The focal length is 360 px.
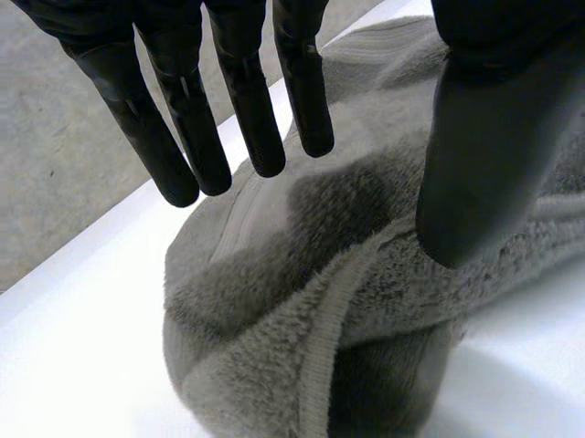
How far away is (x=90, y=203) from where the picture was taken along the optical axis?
23.85 inches

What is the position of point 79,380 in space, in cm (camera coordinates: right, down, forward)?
(-17.1, 12.6, 28.4)

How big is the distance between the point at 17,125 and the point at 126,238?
0.26 meters

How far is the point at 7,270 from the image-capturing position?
55.9 cm

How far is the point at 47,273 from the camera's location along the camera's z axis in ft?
1.70

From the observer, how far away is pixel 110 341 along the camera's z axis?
0.31 m

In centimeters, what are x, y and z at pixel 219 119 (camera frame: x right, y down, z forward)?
(-14.5, -20.3, 70.6)

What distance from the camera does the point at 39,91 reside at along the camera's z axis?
0.54 metres

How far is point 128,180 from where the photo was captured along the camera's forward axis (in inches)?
24.91

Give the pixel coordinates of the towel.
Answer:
[302,310]

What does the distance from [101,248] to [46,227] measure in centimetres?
16.1

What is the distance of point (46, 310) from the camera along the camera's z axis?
41.8 cm

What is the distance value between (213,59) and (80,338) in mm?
540

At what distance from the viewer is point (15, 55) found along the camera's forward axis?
513 mm

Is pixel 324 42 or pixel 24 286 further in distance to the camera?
pixel 324 42

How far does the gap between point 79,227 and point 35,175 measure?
0.10m

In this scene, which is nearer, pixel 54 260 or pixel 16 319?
pixel 16 319

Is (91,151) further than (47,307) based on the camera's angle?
Yes
